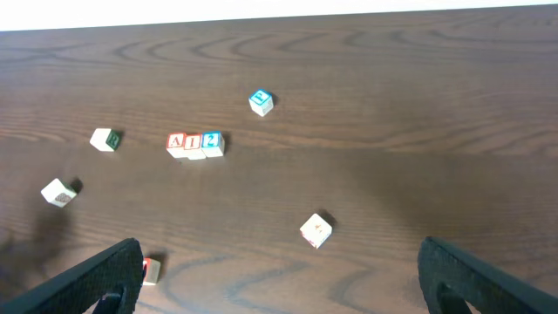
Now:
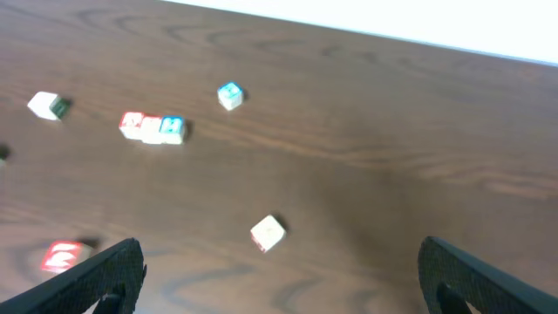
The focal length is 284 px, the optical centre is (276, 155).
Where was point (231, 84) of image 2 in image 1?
[260, 90]
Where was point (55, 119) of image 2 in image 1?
[112, 150]
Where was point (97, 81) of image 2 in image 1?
[140, 110]
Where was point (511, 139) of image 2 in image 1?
out of view
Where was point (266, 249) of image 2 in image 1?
[317, 246]
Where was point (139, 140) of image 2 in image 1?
[185, 158]
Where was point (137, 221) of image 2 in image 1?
[195, 233]
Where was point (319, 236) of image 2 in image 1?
[368, 227]
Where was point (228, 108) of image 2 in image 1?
[261, 115]
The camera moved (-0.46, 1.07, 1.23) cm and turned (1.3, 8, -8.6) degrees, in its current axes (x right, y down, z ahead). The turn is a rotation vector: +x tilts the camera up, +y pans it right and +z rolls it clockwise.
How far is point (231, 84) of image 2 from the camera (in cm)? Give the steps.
In image 1: (260, 90)
Lens distortion: small
With the camera's turn undone = (260, 90) rotated by (-1.3, -8, 8.6) degrees = (230, 91)
Shift in y = 91 − 84 = 7 px, too small to triangulate
Depth by eye ≈ 48.1 cm
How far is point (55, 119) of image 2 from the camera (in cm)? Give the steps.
In image 1: (112, 150)
Lens distortion: small
With the camera's turn undone = (112, 150) rotated by (-1.3, -8, 8.6) degrees = (57, 126)
Shift in y = 126 − 119 = 7 px, too small to triangulate
Depth by eye ≈ 45.5 cm
